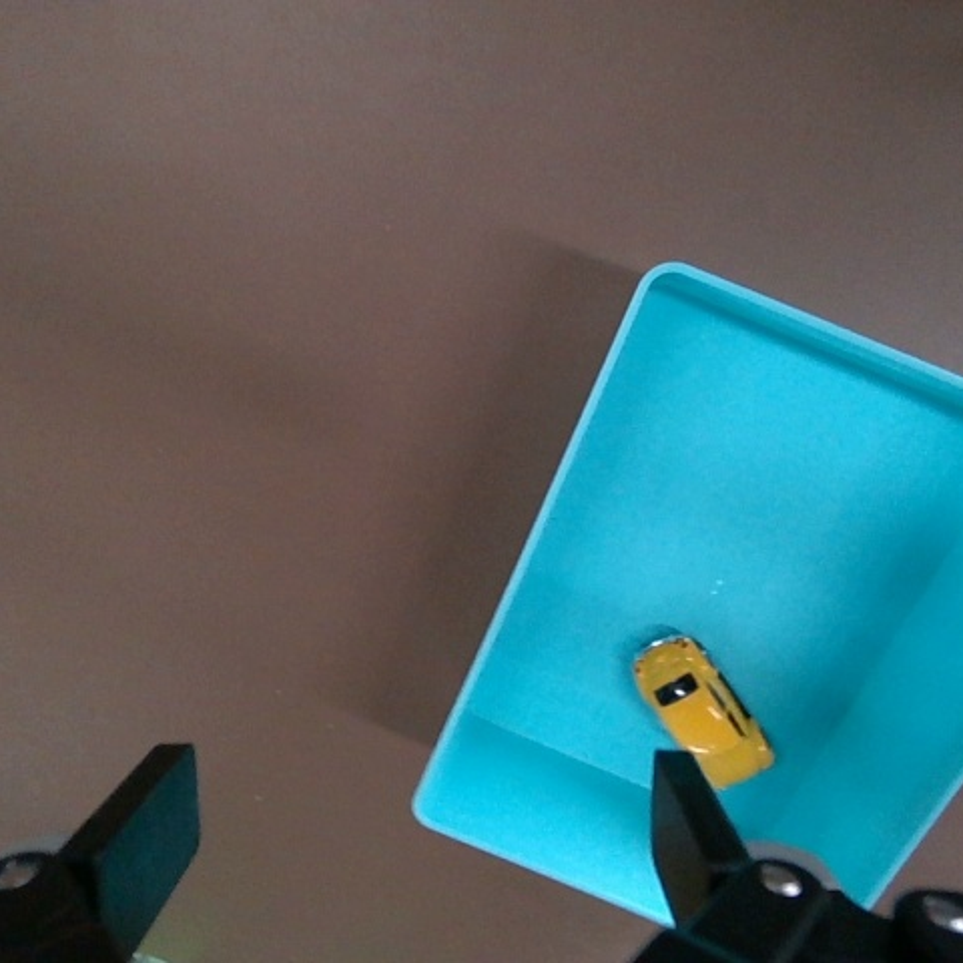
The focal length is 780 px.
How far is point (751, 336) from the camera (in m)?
0.42
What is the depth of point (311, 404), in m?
0.47
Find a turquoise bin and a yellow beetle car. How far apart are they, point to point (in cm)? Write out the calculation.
Turquoise bin: at (881, 536), depth: about 44.1 cm
Yellow beetle car: at (685, 687), depth: about 45.3 cm
Offset in the image plane: about 14.1 cm
Depth offset = 45.3 - 44.1 = 1.2 cm
Total distance = sqrt(offset in the image plane^2 + depth offset^2) = sqrt(14.1^2 + 1.2^2) = 14.2 cm
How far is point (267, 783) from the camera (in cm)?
55.2
